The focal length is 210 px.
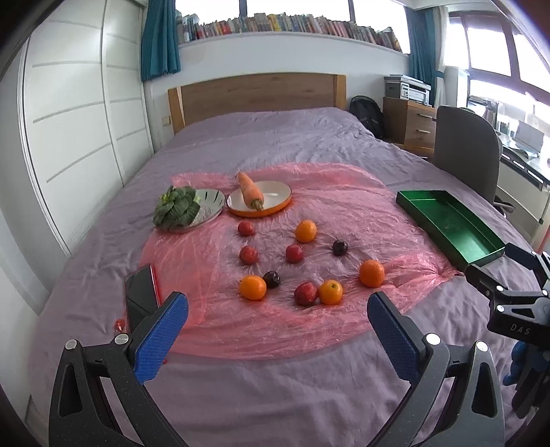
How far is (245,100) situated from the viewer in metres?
1.505

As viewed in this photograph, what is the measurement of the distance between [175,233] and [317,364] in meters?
0.389

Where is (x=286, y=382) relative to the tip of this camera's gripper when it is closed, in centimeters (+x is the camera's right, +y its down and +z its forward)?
(1.3, 14.2, 7.1)

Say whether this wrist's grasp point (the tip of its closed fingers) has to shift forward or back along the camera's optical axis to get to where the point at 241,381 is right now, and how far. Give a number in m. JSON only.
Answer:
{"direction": "forward", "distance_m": 0.073}

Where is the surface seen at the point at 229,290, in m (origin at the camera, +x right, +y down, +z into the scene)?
(-0.073, 0.092, 0.320)

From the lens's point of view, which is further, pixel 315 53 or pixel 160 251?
pixel 315 53

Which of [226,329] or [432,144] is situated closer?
[226,329]

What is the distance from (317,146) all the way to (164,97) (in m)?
1.501

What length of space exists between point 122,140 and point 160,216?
124.3 centimetres

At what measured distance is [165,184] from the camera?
26.88 inches

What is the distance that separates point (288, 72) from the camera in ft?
4.597

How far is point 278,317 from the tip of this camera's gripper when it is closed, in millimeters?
166

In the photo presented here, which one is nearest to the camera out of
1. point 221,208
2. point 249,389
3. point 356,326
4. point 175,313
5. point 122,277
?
point 175,313

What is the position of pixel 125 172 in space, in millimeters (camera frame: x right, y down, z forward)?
(-1069, -427, 1187)

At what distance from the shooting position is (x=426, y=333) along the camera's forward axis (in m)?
0.219

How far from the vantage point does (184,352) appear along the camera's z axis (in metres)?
0.232

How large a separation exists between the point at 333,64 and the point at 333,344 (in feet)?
6.770

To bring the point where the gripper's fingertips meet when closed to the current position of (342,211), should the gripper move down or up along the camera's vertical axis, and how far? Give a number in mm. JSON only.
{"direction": "up", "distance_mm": 81}

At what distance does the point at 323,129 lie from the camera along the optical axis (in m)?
1.236

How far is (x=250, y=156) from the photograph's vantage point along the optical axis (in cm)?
84.7

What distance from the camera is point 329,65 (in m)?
1.407

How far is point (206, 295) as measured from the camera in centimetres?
31.1

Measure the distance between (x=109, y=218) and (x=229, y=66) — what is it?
158.7 centimetres

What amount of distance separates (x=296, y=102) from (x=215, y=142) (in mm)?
895

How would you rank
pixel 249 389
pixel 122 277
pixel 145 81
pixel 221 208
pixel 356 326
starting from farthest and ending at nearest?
1. pixel 145 81
2. pixel 221 208
3. pixel 122 277
4. pixel 356 326
5. pixel 249 389

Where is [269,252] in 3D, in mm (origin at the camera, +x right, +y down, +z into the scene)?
(-12, 38, 391)

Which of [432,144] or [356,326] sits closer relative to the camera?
[356,326]
